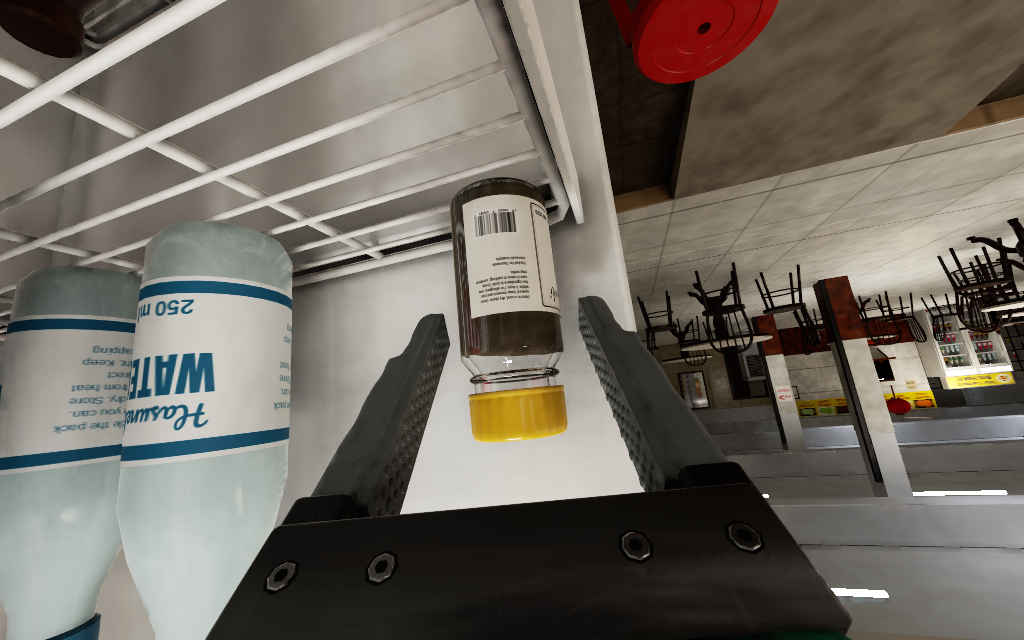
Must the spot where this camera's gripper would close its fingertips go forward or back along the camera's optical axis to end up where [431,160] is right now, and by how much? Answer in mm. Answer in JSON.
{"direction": "forward", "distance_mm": 65}

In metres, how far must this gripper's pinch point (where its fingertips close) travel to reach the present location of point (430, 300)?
0.070

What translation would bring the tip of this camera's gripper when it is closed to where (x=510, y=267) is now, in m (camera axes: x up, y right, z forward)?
(0.020, -0.001, -0.033)

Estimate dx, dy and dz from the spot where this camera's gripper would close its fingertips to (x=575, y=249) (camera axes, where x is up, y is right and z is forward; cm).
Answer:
(3.9, 3.4, 2.5)

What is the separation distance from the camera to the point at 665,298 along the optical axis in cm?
495.2

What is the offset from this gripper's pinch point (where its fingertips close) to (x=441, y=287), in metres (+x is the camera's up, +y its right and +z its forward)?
(0.020, -0.042, 0.047)

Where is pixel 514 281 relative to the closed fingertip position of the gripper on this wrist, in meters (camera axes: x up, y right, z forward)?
(0.015, 0.001, -0.034)

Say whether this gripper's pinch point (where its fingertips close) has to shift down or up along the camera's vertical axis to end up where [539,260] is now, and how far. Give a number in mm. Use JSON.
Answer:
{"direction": "up", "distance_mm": 24}

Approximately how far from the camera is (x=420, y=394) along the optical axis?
119 millimetres

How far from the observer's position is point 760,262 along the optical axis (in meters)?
3.743

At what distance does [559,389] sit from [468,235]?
0.229ft

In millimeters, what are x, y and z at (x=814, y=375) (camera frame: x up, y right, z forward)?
(-1550, 8451, 10048)

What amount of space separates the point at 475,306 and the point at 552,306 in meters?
0.030

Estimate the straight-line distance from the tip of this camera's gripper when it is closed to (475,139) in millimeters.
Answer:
129

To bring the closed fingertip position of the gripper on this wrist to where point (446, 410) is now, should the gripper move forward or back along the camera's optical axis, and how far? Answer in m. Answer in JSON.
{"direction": "forward", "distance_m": 0.033}

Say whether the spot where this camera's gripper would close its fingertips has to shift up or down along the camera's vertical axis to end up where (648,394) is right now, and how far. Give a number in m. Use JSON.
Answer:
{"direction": "down", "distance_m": 0.019}

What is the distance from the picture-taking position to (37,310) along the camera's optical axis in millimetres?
174

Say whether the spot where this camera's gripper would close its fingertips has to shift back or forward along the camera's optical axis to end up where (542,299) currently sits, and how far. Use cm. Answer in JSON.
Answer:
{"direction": "back", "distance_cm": 3.1}

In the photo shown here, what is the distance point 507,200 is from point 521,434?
8.9 cm

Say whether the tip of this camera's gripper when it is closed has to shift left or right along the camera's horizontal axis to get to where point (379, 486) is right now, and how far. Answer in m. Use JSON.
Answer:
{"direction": "left", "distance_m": 0.030}
